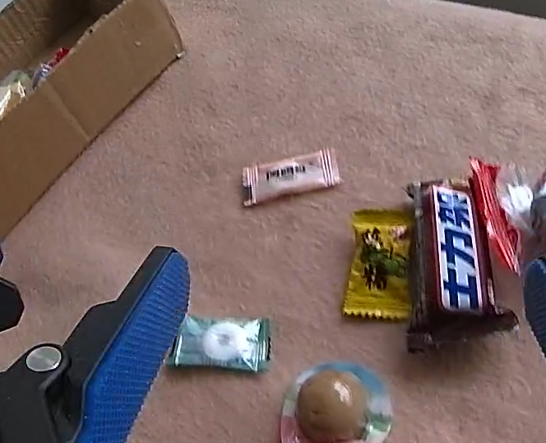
[INFO] distance from camera to point (259, 439): 190 mm.
[INFO] Euclidean distance point (243, 388) to point (282, 85): 178 mm.
[INFO] point (302, 192) depth: 250 mm.
[INFO] depth reading for point (219, 292): 235 mm.
[INFO] point (282, 85) rearward offset from point (368, 260): 87 mm.
[INFO] camera depth of point (243, 388): 203 mm.
[INFO] dist point (259, 439) to point (302, 192): 120 mm.
[INFO] point (368, 260) → point (219, 292) length: 71 mm.
